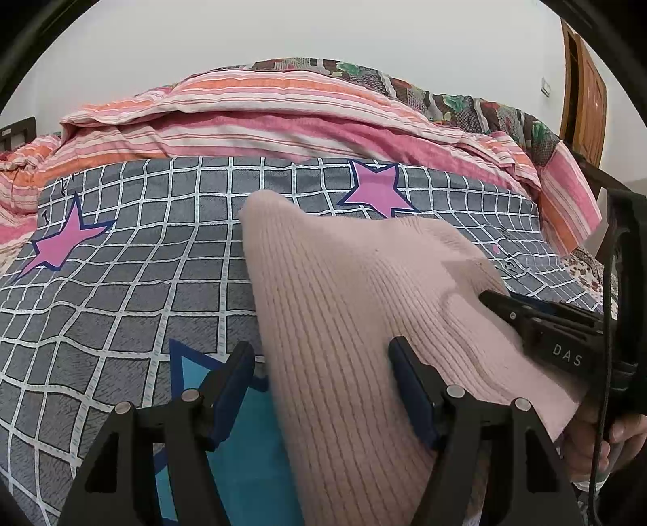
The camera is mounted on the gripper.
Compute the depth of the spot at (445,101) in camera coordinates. approximately 43.7 centimetres
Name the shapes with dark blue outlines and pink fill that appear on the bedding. They are stars.
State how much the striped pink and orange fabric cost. The photo can't show what the striped fabric cost, so I can't tell.
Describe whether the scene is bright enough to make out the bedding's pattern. Yes, the scene is lit well enough for the bedding's pattern to be seen clearly.
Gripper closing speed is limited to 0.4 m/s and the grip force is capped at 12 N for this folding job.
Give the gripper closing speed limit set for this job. The gripper closing speed limit is 0.4 m/s.
